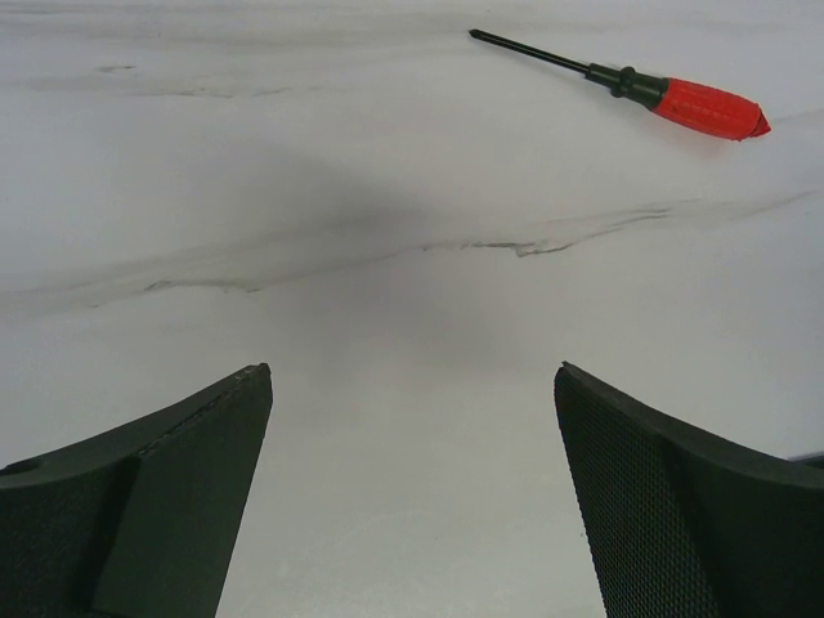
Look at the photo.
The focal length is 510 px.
Operator: Are my finger tips less than 6 inches off from the red-handled screwdriver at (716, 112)? (Y/N)
Robot: N
